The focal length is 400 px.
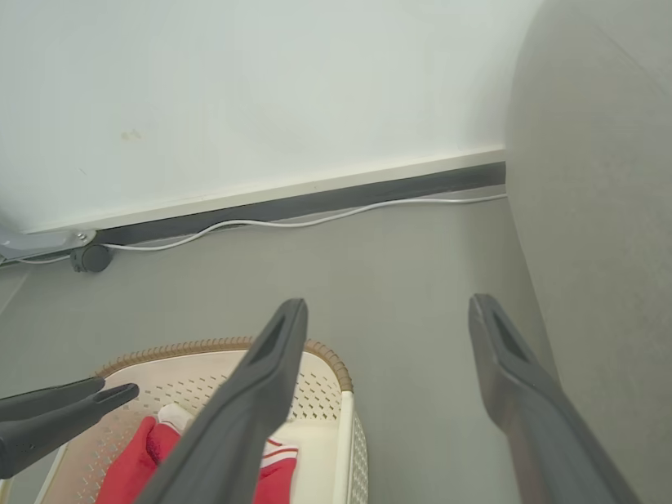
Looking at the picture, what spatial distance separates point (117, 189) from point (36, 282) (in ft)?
0.98

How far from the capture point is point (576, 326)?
10.34 inches

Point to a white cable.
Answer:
(318,219)

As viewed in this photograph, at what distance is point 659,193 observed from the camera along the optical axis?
0.17 m

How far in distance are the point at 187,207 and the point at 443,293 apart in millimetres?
508

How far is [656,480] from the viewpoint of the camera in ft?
0.53

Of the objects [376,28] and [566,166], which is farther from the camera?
[376,28]

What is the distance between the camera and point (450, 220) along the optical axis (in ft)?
2.17

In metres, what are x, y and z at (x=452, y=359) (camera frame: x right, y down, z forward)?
(0.142, 0.132, 0.484)

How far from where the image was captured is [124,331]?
0.70m

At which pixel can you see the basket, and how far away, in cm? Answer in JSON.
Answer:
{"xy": [218, 347], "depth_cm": 41.1}

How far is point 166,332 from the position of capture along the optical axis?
26.29 inches

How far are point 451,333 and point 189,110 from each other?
51.4 cm

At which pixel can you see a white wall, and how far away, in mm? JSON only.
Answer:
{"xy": [228, 69], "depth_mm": 598}

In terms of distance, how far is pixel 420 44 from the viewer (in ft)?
1.78

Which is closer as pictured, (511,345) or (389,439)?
(511,345)

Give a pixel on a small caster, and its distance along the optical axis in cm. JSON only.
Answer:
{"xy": [92, 256], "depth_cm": 82.6}

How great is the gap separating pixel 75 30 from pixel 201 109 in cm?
17.8

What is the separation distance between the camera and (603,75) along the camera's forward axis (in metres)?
0.23

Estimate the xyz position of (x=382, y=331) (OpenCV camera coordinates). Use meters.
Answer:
(0.061, 0.108, 0.545)
